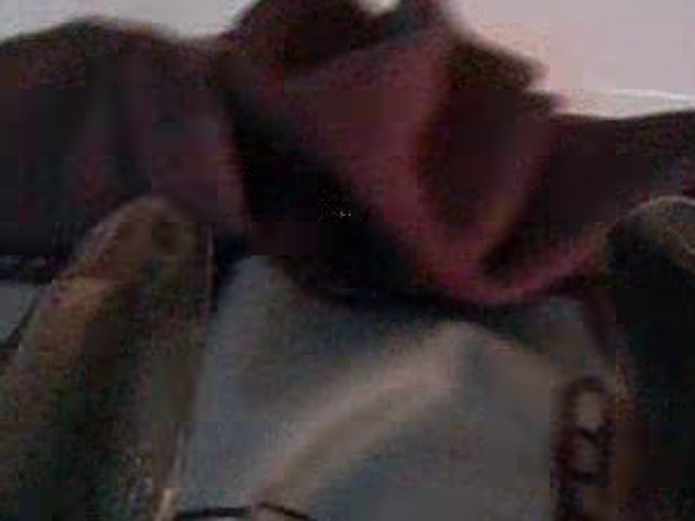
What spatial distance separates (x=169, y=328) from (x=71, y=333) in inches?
0.57

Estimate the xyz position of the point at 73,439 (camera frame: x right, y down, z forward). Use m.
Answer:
(-0.020, 0.013, 0.064)

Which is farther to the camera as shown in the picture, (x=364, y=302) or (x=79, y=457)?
(x=364, y=302)

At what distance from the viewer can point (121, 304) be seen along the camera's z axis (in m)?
0.076

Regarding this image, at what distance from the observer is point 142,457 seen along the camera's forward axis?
0.075 metres

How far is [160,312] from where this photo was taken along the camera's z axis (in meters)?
0.082

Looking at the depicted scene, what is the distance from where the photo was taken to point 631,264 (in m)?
0.095

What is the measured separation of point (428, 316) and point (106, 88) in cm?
7.3

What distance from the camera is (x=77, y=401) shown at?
66 mm

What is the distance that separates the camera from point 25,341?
70mm

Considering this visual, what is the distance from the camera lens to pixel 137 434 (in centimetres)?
7.4

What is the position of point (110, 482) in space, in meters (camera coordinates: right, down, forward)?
(-0.019, 0.017, 0.068)

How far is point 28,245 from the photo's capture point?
162mm

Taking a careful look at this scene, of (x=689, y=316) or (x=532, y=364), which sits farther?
(x=532, y=364)

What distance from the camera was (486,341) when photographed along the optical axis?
14.7 centimetres

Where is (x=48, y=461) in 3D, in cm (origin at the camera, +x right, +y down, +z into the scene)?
(-2.1, 1.4, 6.2)

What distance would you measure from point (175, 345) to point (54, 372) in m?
0.019

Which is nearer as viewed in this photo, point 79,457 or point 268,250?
point 79,457

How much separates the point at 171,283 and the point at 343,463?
0.205ft

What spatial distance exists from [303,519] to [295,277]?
0.132ft
